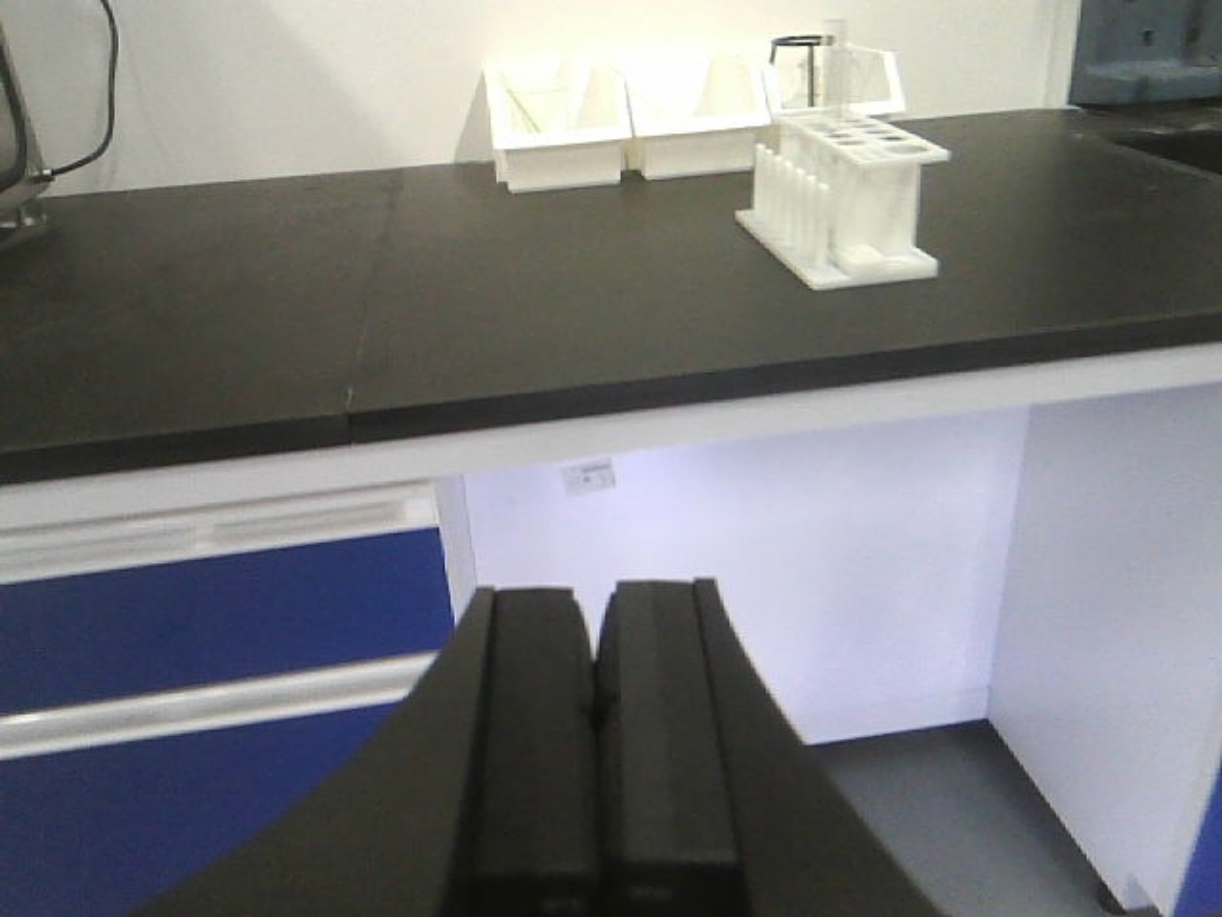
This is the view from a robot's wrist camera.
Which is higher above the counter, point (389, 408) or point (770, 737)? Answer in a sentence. It's point (770, 737).
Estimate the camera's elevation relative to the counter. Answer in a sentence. It's 0.263 m up.
